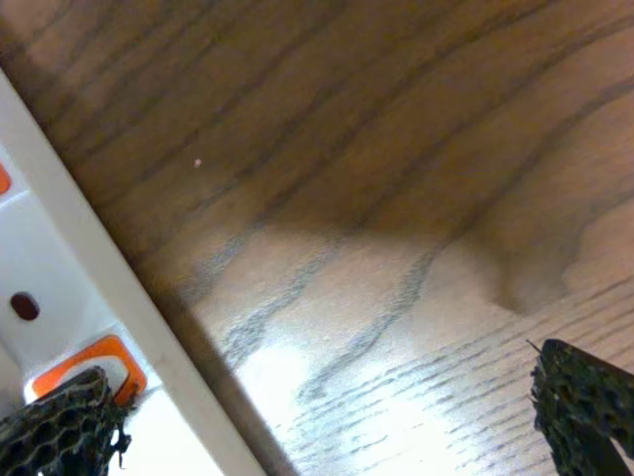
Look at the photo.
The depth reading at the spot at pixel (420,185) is 10 centimeters.
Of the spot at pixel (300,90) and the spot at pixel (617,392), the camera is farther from the spot at pixel (300,90).
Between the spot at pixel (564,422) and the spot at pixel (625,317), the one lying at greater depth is the spot at pixel (625,317).
